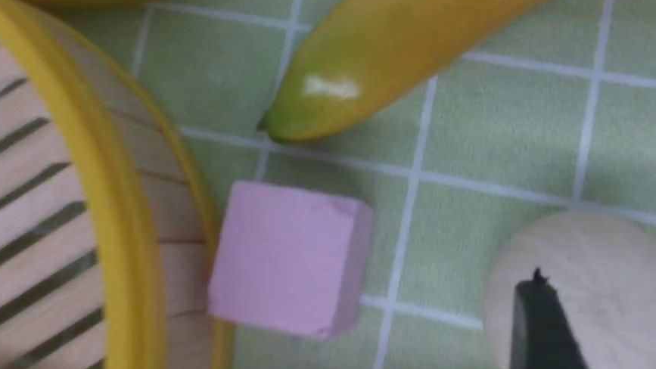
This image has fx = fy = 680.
how much behind the bun at (587, 252) is the spot at (654, 51)

31 millimetres

State how much farther from the camera the spot at (304, 84) is than the spot at (50, 67).

30 millimetres

Does the spot at (306, 237) appear closer to the camera than the spot at (301, 32) in this picture? Yes or no?

Yes

